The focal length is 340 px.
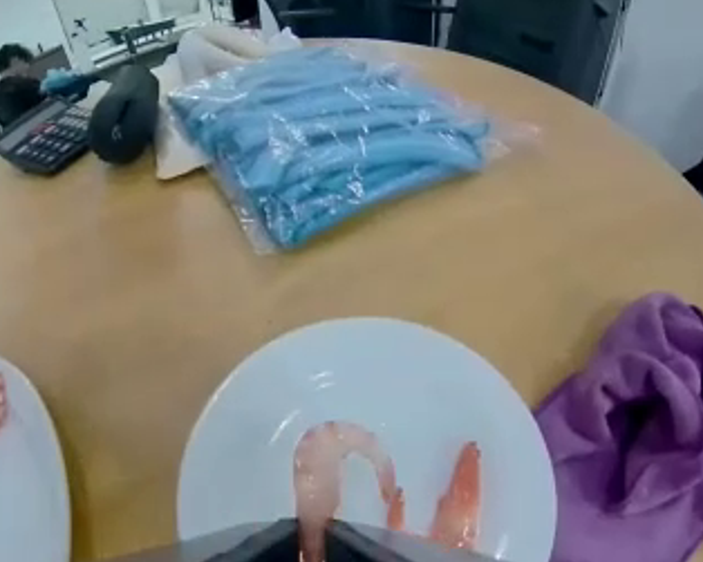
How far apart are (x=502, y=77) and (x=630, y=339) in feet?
1.597

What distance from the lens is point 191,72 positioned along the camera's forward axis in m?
0.370

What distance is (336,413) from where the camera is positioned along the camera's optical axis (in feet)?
0.448

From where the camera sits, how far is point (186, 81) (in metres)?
0.375

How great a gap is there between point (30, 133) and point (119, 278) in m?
0.330

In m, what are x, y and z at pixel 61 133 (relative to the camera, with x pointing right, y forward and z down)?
(-0.325, 0.311, -0.191)

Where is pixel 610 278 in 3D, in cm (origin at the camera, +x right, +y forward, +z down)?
(18.0, 21.2, -0.9)

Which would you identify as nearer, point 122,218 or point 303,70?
point 122,218

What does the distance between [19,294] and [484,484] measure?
0.313 m

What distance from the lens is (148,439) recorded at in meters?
0.126

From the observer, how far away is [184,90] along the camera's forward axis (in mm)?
306

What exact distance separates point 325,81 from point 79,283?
9.79 inches

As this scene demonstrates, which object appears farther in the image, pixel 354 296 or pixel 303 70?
pixel 303 70

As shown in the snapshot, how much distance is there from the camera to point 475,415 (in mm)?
136

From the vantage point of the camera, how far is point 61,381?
0.141 metres

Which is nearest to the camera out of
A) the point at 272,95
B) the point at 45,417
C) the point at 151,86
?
the point at 45,417

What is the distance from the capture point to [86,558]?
0.283 feet
